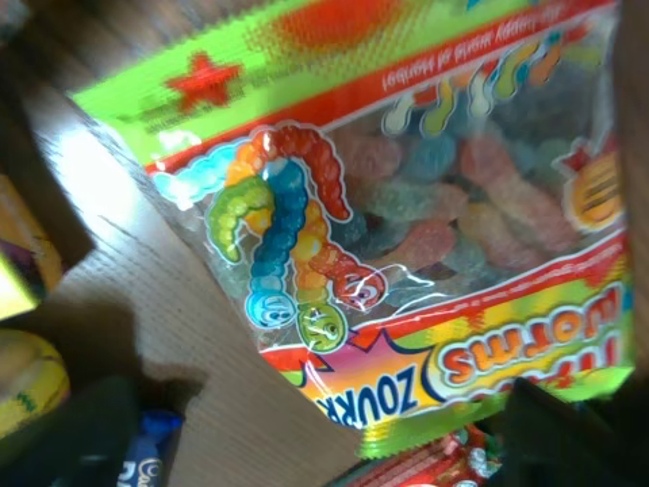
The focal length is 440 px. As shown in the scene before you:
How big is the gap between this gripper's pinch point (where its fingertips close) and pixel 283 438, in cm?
11.1

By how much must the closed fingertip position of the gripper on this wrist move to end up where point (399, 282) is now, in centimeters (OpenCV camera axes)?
(2.6, -2.2, 4.0)

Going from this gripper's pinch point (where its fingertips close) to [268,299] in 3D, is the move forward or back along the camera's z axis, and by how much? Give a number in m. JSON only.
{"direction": "forward", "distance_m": 0.038}

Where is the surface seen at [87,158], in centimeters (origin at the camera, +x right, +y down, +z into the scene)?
(-7.6, -2.7, 13.8)

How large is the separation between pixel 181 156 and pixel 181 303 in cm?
6.6

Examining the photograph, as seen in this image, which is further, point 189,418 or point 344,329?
point 189,418

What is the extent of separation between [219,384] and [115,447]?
91mm

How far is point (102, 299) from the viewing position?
0.16 m

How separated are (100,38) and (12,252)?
68 mm

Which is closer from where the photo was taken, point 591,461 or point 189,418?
point 591,461

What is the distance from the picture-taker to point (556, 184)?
13.0cm

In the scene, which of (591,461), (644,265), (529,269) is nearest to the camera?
(591,461)

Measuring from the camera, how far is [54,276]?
0.14 meters

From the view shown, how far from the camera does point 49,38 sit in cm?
12.3

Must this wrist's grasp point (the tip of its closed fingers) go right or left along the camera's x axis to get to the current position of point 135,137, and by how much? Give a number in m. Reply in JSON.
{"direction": "left", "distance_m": 0.047}

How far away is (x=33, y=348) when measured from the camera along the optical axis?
0.478 ft

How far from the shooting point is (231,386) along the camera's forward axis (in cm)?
17.8

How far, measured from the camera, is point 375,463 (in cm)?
19.3

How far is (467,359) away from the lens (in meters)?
0.15

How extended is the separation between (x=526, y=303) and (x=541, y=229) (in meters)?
0.03

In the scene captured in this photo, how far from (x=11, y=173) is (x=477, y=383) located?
168 mm

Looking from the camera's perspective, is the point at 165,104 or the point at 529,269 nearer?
the point at 165,104

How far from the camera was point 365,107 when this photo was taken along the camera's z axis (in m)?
0.12

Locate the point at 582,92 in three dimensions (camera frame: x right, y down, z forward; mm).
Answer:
(72, -42, 124)

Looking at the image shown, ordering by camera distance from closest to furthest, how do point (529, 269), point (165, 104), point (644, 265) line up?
point (165, 104)
point (529, 269)
point (644, 265)

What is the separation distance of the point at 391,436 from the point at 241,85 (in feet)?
0.41

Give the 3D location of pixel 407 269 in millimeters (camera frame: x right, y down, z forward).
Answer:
(25, 8, 134)
